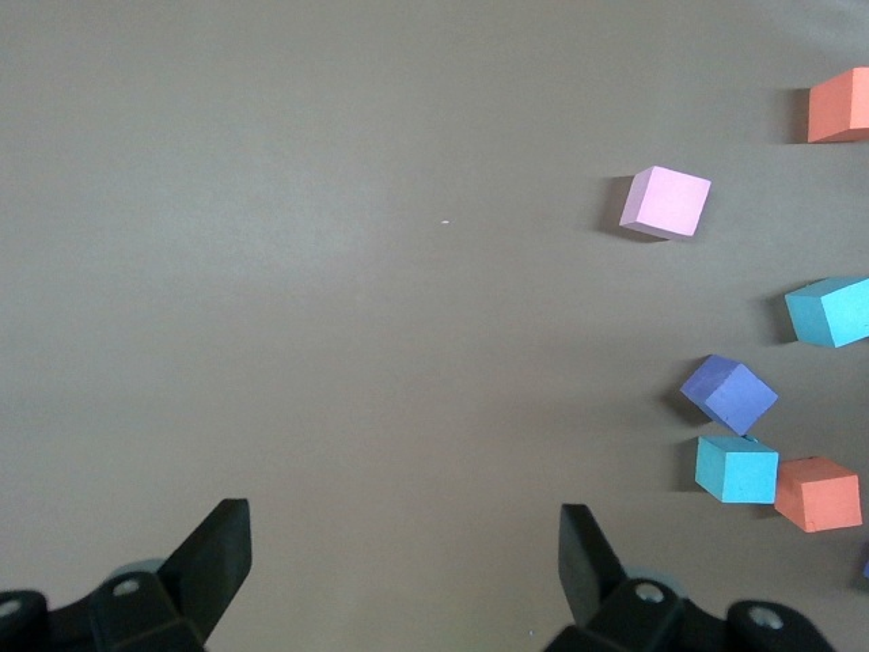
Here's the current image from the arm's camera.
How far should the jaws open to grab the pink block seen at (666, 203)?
Somewhere near 76 mm.
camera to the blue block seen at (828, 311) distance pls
Maybe 559 mm.
